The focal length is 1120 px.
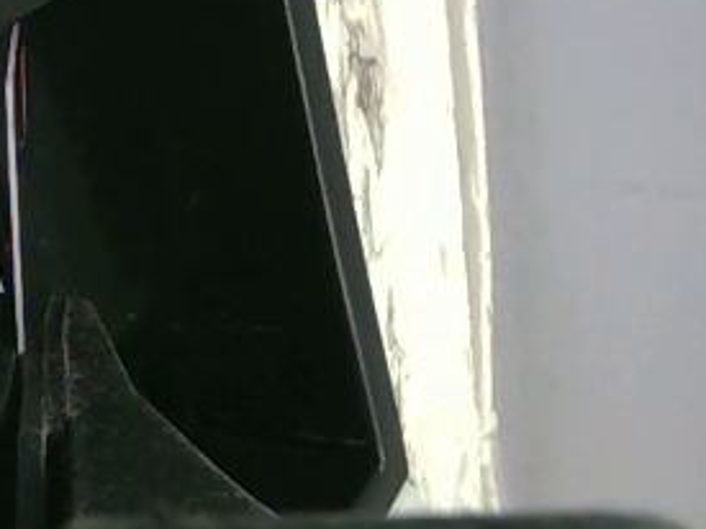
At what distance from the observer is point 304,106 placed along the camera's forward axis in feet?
0.55

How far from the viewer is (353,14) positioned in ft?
1.18

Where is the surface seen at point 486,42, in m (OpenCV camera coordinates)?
(0.052, -0.091, 0.472)

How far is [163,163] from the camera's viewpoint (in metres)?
0.18

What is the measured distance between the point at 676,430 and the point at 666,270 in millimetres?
68

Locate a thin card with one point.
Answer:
(14, 145)

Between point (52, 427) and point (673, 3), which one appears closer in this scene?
point (52, 427)

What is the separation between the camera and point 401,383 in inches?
16.18

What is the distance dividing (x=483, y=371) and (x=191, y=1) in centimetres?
34.3

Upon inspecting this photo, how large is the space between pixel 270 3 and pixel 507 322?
360 millimetres

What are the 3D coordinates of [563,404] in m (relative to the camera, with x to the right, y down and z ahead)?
(0.086, 0.059, 0.520)

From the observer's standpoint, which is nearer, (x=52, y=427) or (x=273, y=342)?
(x=52, y=427)

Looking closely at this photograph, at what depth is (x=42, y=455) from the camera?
8.8 centimetres

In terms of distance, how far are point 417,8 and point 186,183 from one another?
24.2cm

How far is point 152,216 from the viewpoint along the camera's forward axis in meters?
0.19

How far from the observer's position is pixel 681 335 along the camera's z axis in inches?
19.18

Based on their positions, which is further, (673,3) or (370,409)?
(673,3)

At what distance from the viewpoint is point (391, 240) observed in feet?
1.30
